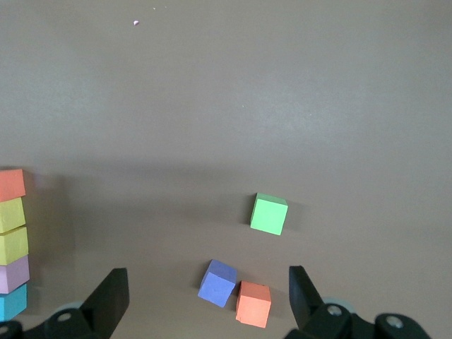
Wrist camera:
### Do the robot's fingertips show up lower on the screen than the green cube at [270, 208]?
yep

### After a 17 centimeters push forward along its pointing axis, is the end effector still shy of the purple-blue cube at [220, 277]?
yep

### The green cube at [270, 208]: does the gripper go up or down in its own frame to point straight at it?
down

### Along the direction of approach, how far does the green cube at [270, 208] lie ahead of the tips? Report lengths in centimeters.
35.1 centimeters

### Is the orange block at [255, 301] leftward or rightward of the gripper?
right

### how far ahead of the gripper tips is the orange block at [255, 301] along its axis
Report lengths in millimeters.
356 millimeters

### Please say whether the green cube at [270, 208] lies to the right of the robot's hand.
yep

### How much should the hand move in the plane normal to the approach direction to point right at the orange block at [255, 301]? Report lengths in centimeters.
right: 7.0 centimeters; down: 24.7 centimeters

